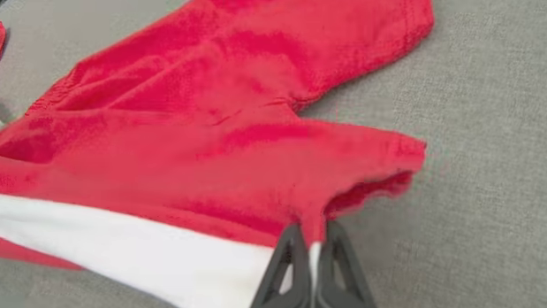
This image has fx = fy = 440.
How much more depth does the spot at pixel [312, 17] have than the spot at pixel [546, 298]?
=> 10.7 centimetres
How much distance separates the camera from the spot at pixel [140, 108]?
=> 31.6 centimetres
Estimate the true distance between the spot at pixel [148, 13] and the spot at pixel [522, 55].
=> 31.3 centimetres
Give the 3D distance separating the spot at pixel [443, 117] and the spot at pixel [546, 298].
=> 10.8 centimetres
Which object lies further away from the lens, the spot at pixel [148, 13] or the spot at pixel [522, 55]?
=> the spot at pixel [148, 13]
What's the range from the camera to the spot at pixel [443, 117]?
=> 24.7 centimetres
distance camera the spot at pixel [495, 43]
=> 26.4 centimetres
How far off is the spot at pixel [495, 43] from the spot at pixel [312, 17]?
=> 11.8 centimetres
